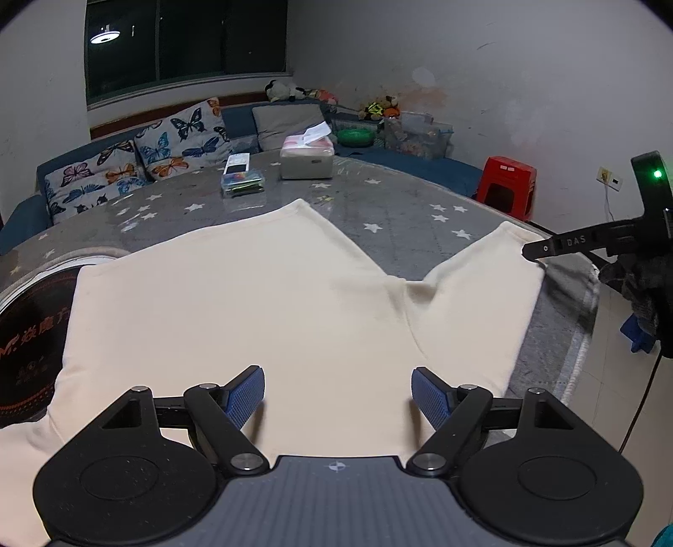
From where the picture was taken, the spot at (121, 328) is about 20 cm away.
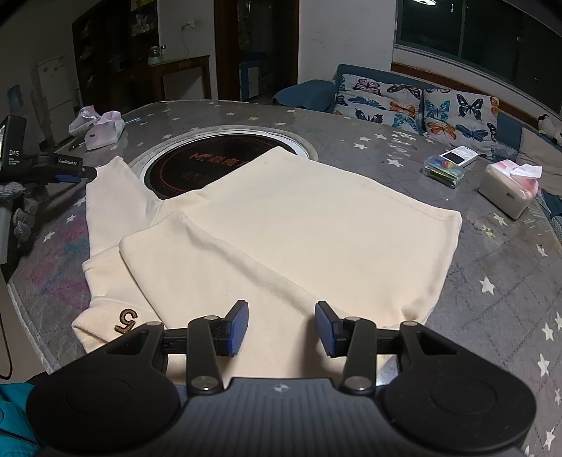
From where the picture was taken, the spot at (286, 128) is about 48 cm away.
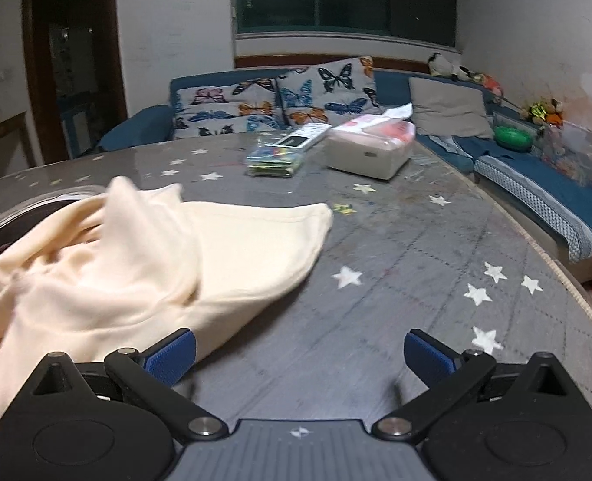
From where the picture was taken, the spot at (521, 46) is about 163 cm away.
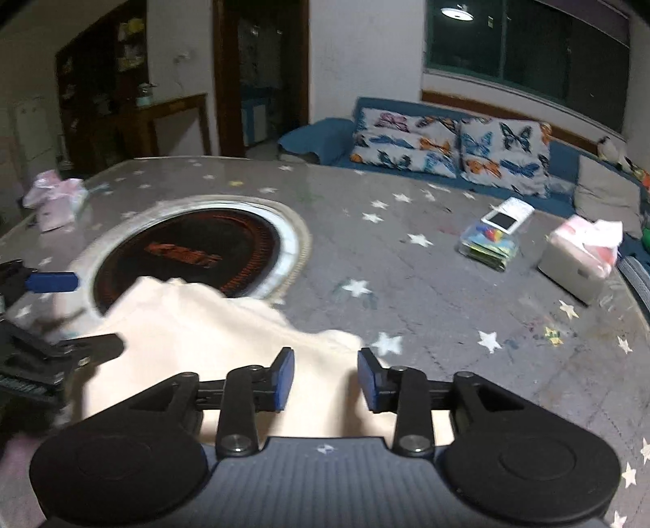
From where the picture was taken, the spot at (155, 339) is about 19 cm away.
